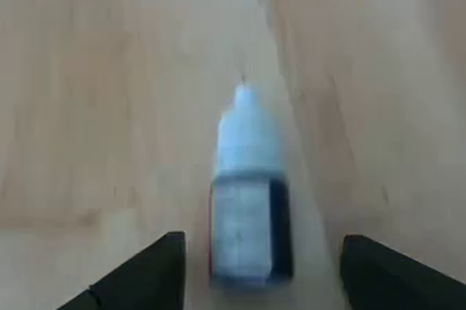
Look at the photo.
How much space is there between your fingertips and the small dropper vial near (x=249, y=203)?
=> 15 millimetres
